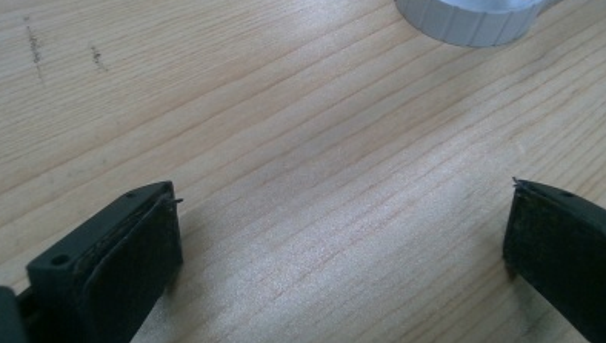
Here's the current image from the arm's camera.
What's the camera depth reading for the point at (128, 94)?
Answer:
12.3 cm.
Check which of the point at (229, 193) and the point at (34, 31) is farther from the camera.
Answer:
The point at (34, 31).
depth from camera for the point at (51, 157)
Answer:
11.1 cm.
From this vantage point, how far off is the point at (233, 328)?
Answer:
8.7 cm.
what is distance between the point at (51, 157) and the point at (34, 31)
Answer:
6.5 cm.
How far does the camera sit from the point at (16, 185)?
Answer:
10.7 cm.
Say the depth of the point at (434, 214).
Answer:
10.0 cm.
